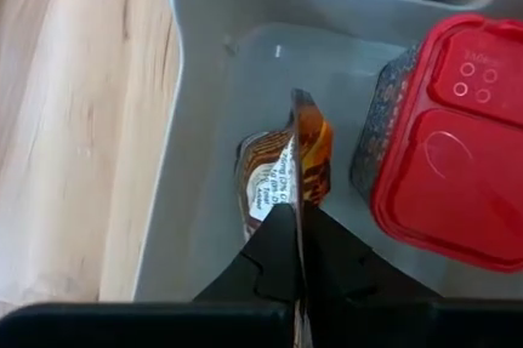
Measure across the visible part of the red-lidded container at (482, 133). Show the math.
Real size ≈ 6.5 cm
Edges: (438, 254), (514, 21)
Apparent size = sqrt((514 - 438)^2 + (254 - 21)^2) = 245 px
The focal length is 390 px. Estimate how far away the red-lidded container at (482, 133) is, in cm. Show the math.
Depth = focal length * real size / apparent size = 390 * 6.5 / 245 = 10.3 cm
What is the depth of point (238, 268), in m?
0.069
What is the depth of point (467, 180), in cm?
10.5
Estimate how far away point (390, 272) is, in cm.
6.7
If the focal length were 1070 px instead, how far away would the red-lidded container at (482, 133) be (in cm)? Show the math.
Depth = focal length * real size / apparent size = 1070 * 6.5 / 245 = 28.4 cm
